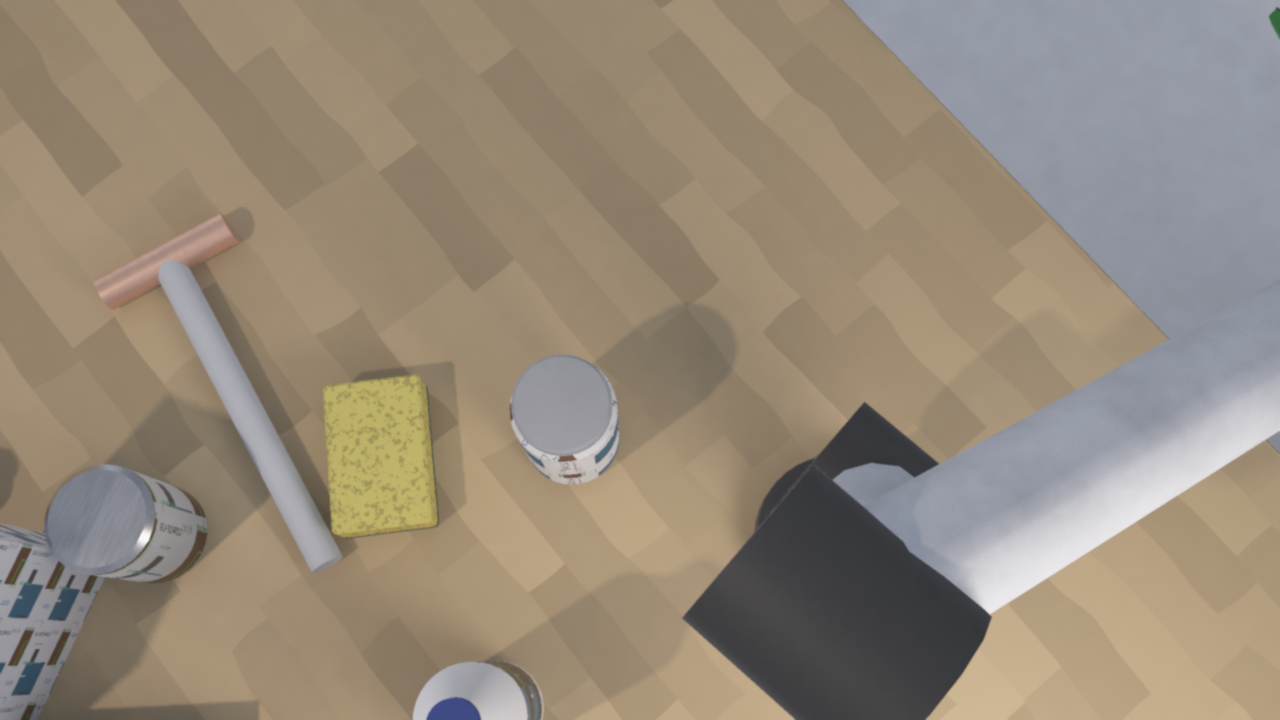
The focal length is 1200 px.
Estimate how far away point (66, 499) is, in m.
0.805
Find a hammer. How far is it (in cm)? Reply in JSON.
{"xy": [224, 371], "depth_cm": 91.3}
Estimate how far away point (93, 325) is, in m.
0.949
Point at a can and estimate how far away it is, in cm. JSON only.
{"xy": [124, 525], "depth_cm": 80.1}
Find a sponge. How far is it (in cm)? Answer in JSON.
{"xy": [380, 457], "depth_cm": 88.6}
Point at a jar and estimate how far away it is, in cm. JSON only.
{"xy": [566, 418], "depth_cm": 79.3}
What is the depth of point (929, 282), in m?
0.957
